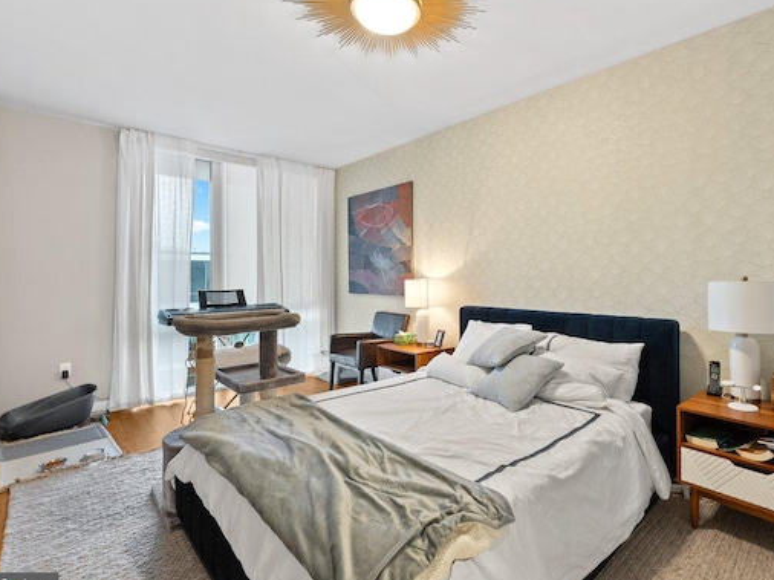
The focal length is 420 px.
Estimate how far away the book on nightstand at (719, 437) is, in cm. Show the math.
Endpoints: (685, 431), (754, 440)
Physical size ≈ 34.9 cm
Apparent size = √((754 − 685)² + (440 − 431)²) = 70 px
Depth = focal length × physical size / apparent size = 420 × 34.9 / 70 = 209.4 cm
